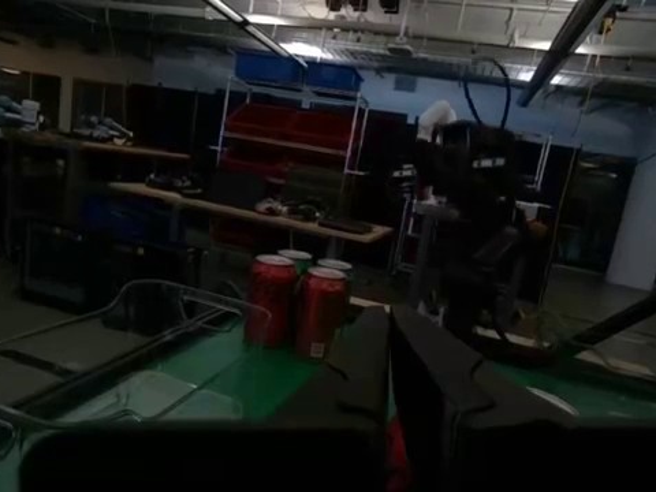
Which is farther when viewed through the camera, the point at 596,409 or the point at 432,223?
the point at 432,223

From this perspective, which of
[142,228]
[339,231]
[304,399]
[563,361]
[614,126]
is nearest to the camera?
[304,399]

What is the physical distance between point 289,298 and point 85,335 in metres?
2.191

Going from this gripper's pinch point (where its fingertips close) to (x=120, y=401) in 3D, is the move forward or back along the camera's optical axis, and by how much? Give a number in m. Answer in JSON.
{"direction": "forward", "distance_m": 0.343}

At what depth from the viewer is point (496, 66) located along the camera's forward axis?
4.098m

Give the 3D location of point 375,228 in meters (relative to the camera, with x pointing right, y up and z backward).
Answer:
(0.300, 0.107, -2.807)

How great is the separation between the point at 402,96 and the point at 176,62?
7.197 ft

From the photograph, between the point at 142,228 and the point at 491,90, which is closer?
the point at 142,228

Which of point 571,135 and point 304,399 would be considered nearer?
point 304,399

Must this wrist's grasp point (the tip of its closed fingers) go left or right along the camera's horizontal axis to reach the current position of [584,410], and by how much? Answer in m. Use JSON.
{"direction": "right", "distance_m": 0.337}

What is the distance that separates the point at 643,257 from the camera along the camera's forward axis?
3.993 metres

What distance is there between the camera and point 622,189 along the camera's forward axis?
4031 millimetres

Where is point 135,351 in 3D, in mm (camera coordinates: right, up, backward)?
(-229, -127, -533)

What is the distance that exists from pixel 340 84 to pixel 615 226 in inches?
113.35

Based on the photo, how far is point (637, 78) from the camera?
12.671 ft

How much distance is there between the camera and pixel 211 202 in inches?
112.92

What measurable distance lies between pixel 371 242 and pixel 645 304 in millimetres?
1873

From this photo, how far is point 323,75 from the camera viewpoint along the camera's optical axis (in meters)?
3.817

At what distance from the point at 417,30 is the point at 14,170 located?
140.10 inches

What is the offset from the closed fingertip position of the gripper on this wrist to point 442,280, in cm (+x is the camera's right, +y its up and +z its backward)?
(17.8, -3.9, -62.8)

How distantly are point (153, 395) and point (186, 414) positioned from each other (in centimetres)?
5.0

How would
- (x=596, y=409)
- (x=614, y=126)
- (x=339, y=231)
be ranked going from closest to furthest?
(x=596, y=409)
(x=339, y=231)
(x=614, y=126)

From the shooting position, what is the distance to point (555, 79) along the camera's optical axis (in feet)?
13.496

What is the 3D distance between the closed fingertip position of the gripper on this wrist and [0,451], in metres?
0.401

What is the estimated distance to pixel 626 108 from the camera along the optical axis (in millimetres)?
4015

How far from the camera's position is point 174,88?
13.933ft

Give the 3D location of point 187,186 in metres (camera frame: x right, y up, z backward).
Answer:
(-0.977, 0.414, -3.128)
